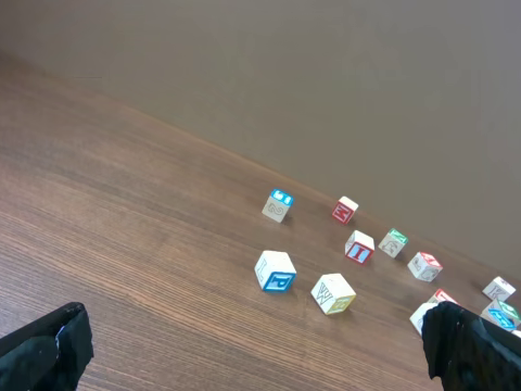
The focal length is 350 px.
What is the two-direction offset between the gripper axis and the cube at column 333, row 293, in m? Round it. It's 0.07m right and 0.18m down.
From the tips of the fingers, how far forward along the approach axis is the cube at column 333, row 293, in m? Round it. Close to 0.21m.
